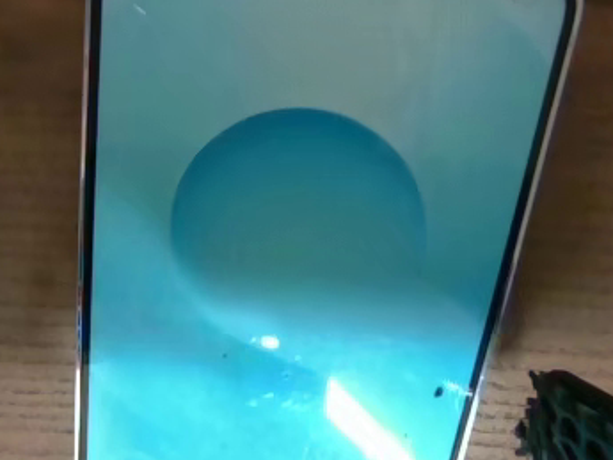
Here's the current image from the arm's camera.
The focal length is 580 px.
The surface at (x=589, y=6) — depth (cm)? Format: JSON -> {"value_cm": 9}
From this vantage point, how far off is the surface at (x=573, y=221) (cm)? Format: JSON -> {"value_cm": 10}
How far is the surface at (x=523, y=212) from where the picture was taken (cm)? Format: JSON -> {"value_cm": 10}
Camera-to-surface at (x=496, y=244) range (cm)? Format: JSON -> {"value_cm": 10}
